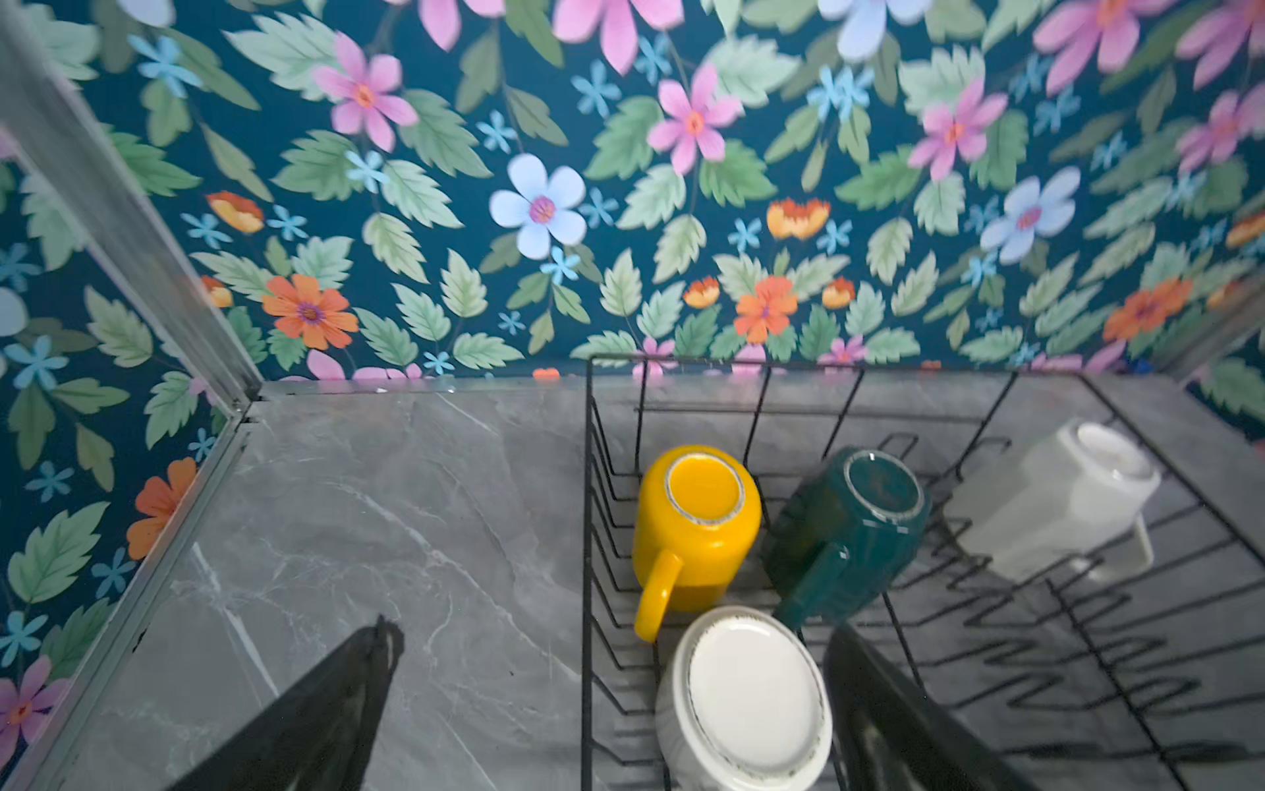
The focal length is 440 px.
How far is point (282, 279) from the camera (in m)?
0.44
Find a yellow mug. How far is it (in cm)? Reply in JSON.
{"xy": [696, 531], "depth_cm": 27.0}
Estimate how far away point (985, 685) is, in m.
0.33
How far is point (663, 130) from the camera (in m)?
0.38
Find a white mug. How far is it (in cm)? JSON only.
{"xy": [1056, 496], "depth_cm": 30.9}
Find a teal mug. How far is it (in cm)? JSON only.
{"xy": [845, 534], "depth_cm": 27.2}
